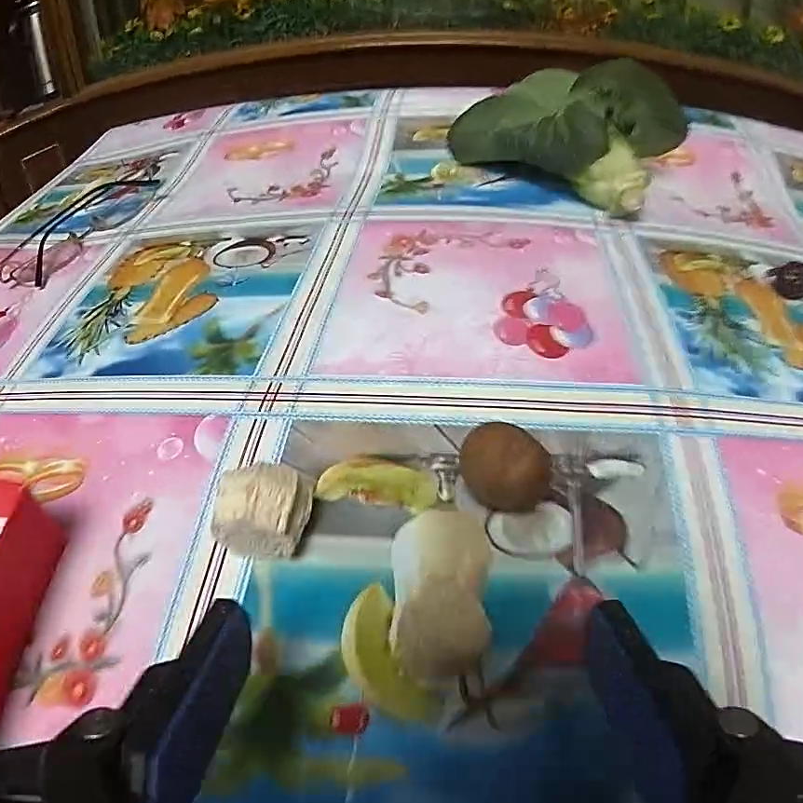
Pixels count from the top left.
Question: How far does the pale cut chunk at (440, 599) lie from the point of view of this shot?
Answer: 14.3 centimeters.

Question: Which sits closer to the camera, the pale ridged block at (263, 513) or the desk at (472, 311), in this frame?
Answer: The pale ridged block.

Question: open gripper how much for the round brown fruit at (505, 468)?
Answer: 2.6 centimeters.

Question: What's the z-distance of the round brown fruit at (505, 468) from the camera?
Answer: 15.1 centimeters.

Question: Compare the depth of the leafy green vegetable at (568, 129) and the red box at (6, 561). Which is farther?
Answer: The leafy green vegetable.

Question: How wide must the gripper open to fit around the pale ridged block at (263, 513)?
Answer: 2.6 centimeters.

